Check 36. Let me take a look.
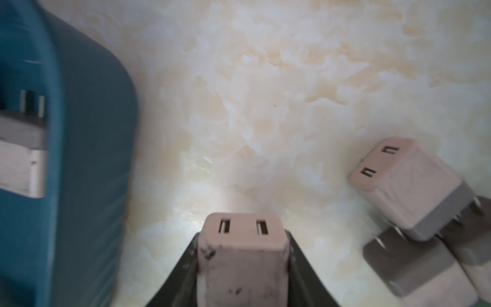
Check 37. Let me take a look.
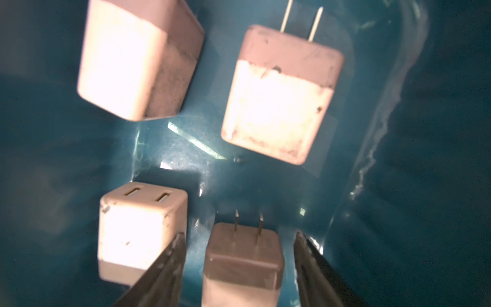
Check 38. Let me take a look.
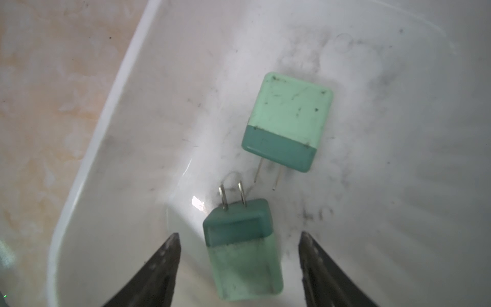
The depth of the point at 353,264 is eleven centimetres.
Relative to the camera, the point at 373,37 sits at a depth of eleven centimetres.
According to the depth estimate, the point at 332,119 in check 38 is twelve centimetres from the camera.
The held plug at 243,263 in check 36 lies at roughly six centimetres from the camera.
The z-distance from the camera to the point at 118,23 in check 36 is twelve centimetres.
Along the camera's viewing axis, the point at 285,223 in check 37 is eleven centimetres out.
